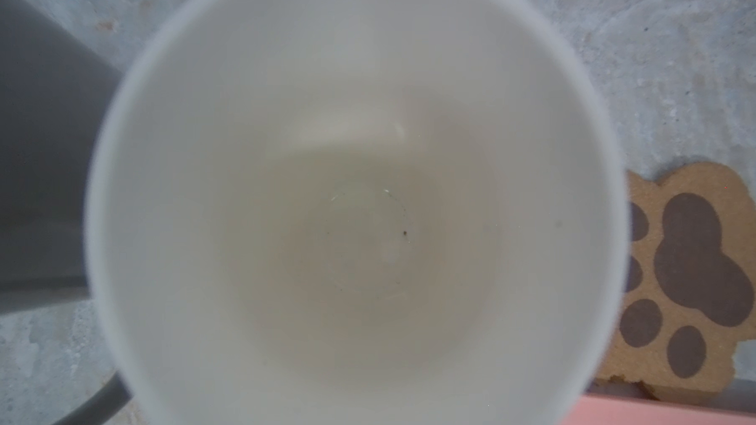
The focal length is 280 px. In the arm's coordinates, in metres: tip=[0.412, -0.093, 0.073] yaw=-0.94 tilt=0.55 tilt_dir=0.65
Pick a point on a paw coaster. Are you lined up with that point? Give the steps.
Paw coaster: pixel (701, 295)
Going straight down, the gripper lands at: (370, 345)
Offset right in the picture ≈ 0.168 m
Offset up in the picture ≈ 0.025 m
Picture right, in the arm's axes = (cos(yaw), sin(yaw)) = (cos(-0.94), sin(-0.94)) = (0.590, -0.808)
Picture up, in the arm's axes = (-sin(yaw), cos(yaw)) = (0.808, 0.590)
Move = offset right × picture right + offset up × picture up = 0.168 × (0.590, -0.808) + 0.025 × (0.808, 0.590) = (0.119, -0.121) m
Target = tip + move = (0.412, -0.093) + (0.119, -0.121) = (0.531, -0.214) m
Distance to move = √(0.119² + (-0.121)²) = 0.170 m
Lined up (within 0.02 m)? 0.170 ≥ 0.02, so no
